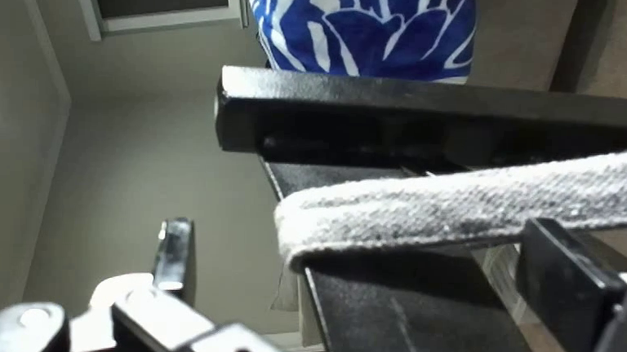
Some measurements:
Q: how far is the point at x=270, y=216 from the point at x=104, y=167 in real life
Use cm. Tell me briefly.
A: The real-world distance between the point at x=104, y=167 and the point at x=270, y=216 is approximately 133.6 cm.
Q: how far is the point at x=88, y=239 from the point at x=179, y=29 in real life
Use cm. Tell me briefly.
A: The real-world distance between the point at x=179, y=29 and the point at x=88, y=239 is approximately 170.9 cm.
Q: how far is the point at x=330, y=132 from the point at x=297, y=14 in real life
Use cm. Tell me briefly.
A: The real-world distance between the point at x=297, y=14 and the point at x=330, y=132 is approximately 98.5 cm.
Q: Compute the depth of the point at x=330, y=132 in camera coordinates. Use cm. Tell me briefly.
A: Seen from the camera, the point at x=330, y=132 lies at a depth of 22.9 cm.
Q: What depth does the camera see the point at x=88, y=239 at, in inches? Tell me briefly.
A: The z-distance from the camera to the point at x=88, y=239 is 148.8 in.
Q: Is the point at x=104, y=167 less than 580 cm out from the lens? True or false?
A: true
